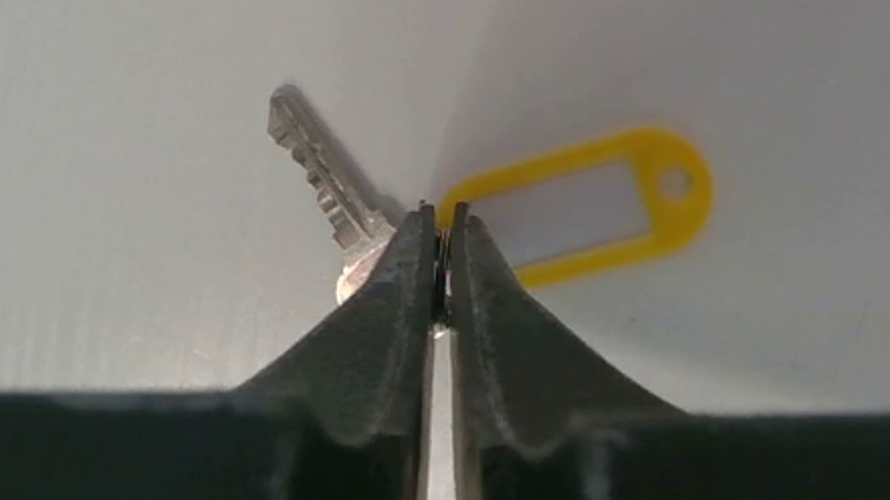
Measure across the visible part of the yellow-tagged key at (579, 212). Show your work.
Physical size ≈ 2.2 cm
Edges: (562, 150), (595, 271)
Size in pixels = √((595 − 562)² + (271 − 150)²) = 125 px
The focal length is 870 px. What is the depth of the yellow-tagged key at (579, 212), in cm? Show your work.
Distance from the camera = focal length × physical size ÷ size in pixels = 870 × 2.2 ÷ 125 = 15.3 cm
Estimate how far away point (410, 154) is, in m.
0.16
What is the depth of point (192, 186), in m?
0.17
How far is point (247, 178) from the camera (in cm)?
16.7
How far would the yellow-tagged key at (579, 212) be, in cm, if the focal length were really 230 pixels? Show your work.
Distance from the camera = focal length × physical size ÷ size in pixels = 230 × 2.2 ÷ 125 = 4.0 cm
